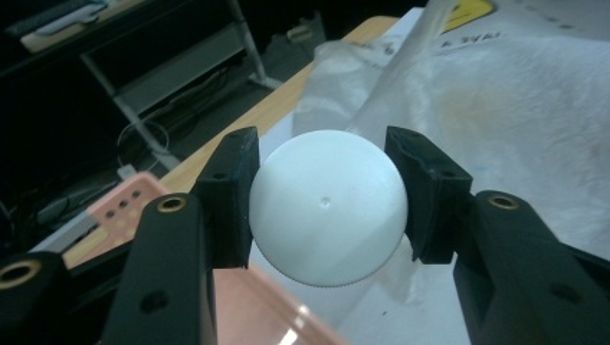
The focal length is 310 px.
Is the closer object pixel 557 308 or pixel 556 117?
pixel 557 308

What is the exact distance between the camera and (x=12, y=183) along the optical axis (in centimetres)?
147.7

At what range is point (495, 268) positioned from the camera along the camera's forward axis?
0.06 metres

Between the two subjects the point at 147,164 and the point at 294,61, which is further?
the point at 294,61

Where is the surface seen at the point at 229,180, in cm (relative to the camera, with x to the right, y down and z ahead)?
(-1.9, 0.2, 7.9)

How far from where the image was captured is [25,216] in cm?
142.9

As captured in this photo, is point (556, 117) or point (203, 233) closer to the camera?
point (203, 233)

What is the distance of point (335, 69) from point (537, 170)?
0.27 metres

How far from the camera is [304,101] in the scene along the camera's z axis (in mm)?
434

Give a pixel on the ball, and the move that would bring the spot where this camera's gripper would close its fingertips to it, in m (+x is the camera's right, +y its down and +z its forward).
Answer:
(327, 209), offset (0.001, 0.015, -0.021)

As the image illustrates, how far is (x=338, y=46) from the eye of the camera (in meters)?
0.45

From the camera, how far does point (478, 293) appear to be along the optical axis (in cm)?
7.2

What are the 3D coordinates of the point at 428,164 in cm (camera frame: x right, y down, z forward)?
(3.4, -0.2, 8.6)

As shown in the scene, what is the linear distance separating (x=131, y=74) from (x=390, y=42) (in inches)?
52.33

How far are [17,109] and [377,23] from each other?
1496 millimetres

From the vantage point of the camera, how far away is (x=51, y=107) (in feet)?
4.35

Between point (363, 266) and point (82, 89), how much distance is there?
162.1 centimetres

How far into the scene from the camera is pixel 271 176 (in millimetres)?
93
